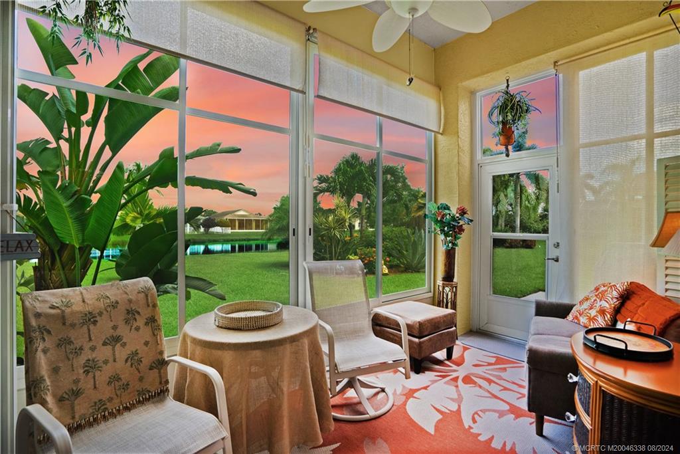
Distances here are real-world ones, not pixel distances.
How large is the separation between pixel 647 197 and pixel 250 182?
134 inches

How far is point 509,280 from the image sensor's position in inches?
154

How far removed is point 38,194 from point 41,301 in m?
0.83

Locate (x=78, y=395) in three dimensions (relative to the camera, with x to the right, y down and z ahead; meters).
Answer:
(-1.10, 0.71, 1.46)

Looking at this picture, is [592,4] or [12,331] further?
[592,4]

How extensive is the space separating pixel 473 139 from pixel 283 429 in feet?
12.2

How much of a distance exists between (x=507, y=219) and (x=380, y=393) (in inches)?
95.2

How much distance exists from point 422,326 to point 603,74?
2.78 m

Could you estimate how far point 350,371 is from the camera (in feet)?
7.41

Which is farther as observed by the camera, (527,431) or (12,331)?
(527,431)

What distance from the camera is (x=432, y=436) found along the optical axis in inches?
82.9

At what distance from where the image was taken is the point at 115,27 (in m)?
2.03

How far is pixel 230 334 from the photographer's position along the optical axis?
183 centimetres

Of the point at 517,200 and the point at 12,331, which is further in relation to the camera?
the point at 517,200

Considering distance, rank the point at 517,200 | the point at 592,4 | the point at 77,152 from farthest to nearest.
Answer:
the point at 517,200 > the point at 592,4 > the point at 77,152

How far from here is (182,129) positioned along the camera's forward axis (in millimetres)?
2387

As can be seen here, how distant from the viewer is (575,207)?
329 centimetres

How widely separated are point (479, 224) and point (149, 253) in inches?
136

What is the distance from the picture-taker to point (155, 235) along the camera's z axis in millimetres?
2363

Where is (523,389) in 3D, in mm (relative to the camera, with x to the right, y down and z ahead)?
(1427, 1259, 2699)

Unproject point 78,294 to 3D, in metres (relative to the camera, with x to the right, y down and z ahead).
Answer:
(-1.18, 0.30, 1.57)

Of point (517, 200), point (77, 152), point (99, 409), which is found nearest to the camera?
point (99, 409)

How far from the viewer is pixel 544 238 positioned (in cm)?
360
